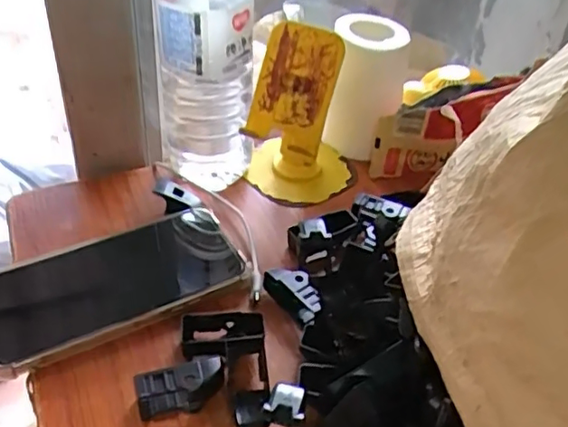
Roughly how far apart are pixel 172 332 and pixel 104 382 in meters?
0.050

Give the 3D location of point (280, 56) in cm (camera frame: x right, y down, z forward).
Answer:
(-0.2, -11.8, 45.3)

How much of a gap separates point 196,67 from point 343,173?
6.84 inches

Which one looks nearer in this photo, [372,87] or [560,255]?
[560,255]

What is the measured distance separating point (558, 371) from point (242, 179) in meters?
0.339

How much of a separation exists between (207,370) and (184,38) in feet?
0.729

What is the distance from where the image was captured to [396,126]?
49.7 centimetres

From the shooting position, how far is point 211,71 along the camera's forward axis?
427 mm

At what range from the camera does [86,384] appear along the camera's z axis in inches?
13.70

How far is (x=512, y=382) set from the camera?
21.2 cm

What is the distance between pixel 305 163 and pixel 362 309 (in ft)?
0.580

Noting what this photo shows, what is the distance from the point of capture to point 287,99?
45.3 cm

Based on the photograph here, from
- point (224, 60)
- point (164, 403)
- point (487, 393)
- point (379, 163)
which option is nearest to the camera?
point (487, 393)

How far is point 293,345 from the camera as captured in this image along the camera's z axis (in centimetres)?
39.1

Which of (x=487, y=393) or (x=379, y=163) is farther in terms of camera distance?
(x=379, y=163)

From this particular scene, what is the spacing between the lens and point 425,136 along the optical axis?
0.500 m

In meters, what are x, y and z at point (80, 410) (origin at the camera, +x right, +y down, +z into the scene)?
(-0.113, 0.110, 0.335)

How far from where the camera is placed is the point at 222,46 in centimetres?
41.9

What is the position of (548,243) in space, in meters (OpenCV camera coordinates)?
(0.088, 0.010, 0.199)

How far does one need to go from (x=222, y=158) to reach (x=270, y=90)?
2.61 inches

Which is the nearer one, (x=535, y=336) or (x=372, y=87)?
(x=535, y=336)

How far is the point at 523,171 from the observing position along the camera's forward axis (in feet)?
0.675

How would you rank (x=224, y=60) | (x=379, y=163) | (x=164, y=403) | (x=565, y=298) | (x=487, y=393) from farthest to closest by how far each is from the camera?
(x=379, y=163), (x=224, y=60), (x=164, y=403), (x=487, y=393), (x=565, y=298)
